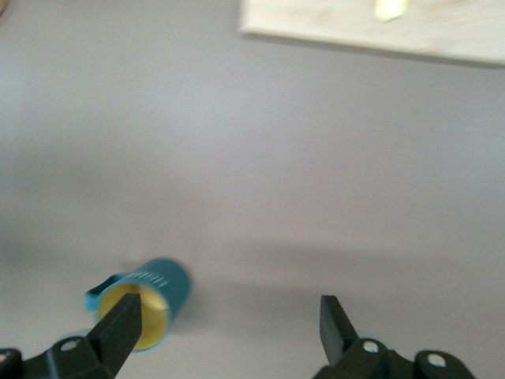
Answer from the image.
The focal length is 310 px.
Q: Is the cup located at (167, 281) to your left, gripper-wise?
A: Yes
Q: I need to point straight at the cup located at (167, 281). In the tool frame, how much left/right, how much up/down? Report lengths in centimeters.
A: 8.8 cm to the left, then 6.6 cm down
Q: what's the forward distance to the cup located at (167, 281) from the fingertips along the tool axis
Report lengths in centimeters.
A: Roughly 18.2 cm
